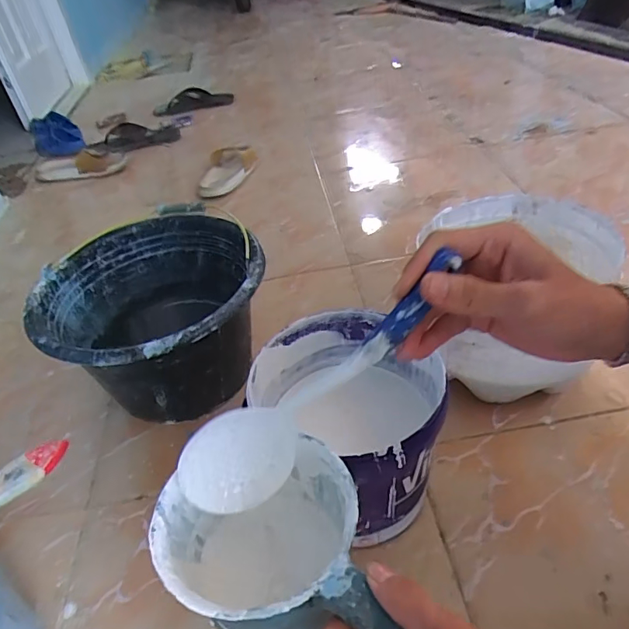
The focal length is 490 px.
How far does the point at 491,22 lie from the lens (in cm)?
233.7

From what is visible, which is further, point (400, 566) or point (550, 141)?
point (550, 141)

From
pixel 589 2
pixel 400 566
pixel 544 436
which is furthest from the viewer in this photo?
pixel 589 2

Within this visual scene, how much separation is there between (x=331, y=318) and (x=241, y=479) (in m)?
0.219

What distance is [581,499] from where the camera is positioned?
0.543m

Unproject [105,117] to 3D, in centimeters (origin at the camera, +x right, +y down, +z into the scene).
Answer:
(-70.5, -66.3, 166.4)

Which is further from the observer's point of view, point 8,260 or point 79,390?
point 8,260

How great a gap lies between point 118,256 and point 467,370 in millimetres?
531

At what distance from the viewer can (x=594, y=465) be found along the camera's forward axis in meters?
0.569

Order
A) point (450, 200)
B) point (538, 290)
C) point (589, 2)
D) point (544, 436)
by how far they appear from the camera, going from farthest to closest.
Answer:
point (589, 2) → point (450, 200) → point (544, 436) → point (538, 290)

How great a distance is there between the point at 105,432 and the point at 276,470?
41.2 cm

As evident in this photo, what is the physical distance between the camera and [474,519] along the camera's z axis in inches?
21.14

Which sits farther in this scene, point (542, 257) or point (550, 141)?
point (550, 141)

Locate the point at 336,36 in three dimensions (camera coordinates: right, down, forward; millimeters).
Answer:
(108, -1354, 2404)

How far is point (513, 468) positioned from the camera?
0.578m

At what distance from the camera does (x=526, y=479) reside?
1.857ft

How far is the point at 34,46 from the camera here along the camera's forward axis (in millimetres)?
1837

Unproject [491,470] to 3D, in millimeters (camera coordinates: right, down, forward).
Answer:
(207, 183, 578)

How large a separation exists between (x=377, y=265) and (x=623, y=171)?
0.622m

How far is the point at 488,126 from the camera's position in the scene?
134.8 cm

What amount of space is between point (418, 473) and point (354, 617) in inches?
7.91

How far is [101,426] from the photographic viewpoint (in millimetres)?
703

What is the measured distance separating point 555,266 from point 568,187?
2.895ft
